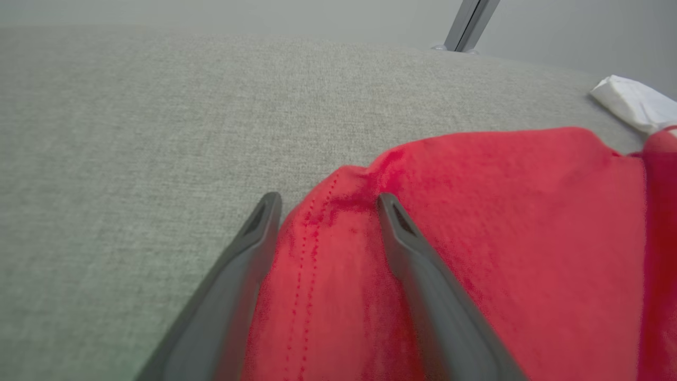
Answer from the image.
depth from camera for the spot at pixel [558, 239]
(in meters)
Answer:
Approximately 0.108 m.
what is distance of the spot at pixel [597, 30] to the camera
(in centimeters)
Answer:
Approximately 45.6 cm.
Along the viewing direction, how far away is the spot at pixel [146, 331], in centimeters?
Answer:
Approximately 7.5 cm.
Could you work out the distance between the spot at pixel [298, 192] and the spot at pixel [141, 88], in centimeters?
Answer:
Approximately 11.9 cm.
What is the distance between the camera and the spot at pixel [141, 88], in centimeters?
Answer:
Approximately 14.7 cm.
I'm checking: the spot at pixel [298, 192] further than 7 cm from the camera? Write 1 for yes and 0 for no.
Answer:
1
